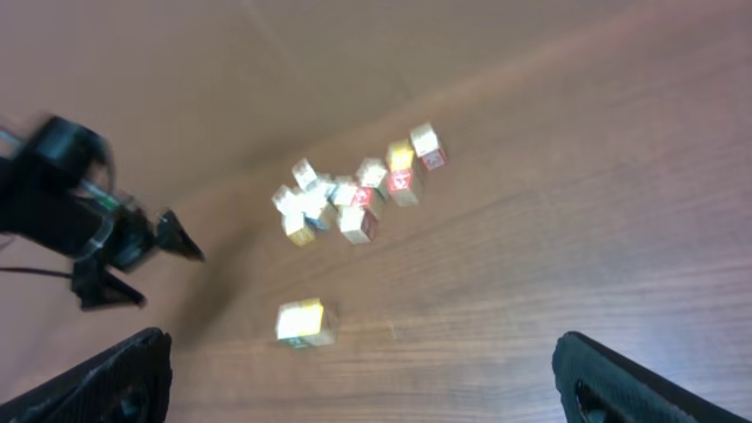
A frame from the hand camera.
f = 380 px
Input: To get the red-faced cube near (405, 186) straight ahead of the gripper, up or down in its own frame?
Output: The gripper should go down.
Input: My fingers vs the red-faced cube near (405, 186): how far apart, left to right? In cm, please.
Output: 3.7 cm right, roughly.
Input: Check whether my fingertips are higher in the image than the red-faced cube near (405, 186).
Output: Nope.
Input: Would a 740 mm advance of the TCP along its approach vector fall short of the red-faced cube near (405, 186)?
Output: nope
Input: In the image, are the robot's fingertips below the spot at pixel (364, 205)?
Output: Yep.
